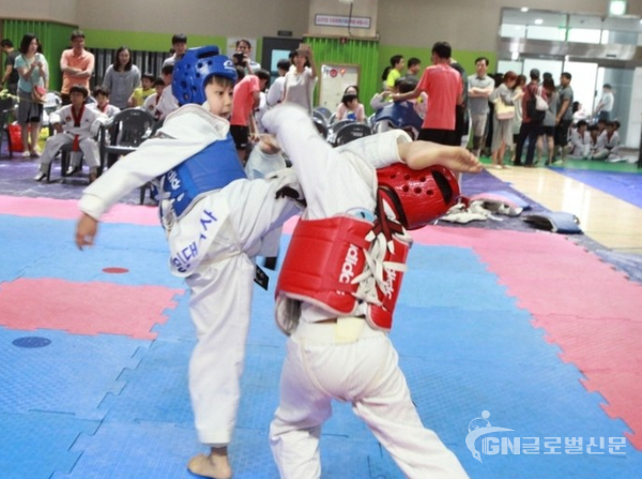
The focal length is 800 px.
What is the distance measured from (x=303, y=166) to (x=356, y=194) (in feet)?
0.60

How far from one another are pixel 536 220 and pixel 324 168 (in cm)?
664

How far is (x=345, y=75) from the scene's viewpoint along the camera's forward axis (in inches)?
699

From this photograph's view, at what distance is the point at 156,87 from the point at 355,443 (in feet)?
28.7

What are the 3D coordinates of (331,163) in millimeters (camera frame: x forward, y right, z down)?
(2334, 30, -223)

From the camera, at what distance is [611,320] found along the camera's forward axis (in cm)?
521

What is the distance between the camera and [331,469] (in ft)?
10.0

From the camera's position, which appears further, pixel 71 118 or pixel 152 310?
pixel 71 118

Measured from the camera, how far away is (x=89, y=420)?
330cm

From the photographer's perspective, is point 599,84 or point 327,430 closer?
point 327,430

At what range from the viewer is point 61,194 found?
8695 millimetres

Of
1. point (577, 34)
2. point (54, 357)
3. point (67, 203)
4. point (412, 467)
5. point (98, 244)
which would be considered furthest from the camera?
point (577, 34)

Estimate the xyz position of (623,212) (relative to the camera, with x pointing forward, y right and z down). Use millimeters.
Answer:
(10016, 3804, -337)

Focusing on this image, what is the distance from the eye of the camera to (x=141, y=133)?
32.1 ft

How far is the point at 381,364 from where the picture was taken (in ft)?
7.36

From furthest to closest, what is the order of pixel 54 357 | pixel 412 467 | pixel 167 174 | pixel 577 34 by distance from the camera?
pixel 577 34 > pixel 54 357 > pixel 167 174 > pixel 412 467

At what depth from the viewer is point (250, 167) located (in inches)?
119

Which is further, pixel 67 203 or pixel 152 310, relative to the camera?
pixel 67 203

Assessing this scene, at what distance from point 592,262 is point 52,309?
4523mm

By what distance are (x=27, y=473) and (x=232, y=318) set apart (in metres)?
0.93

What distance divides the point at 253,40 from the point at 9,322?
14.9 m

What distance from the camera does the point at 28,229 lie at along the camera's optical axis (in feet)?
22.0

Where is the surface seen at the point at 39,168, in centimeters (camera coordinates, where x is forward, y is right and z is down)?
(1016, -360, -90)
